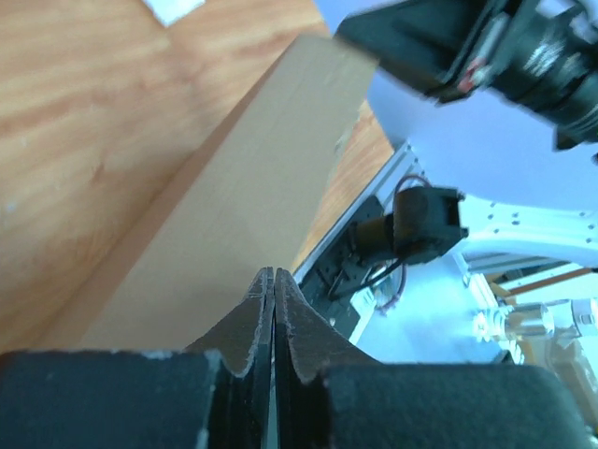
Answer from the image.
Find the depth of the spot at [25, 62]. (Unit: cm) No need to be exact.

32 cm

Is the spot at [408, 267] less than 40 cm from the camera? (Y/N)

N

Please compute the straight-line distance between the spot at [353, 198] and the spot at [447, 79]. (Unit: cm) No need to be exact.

35 cm

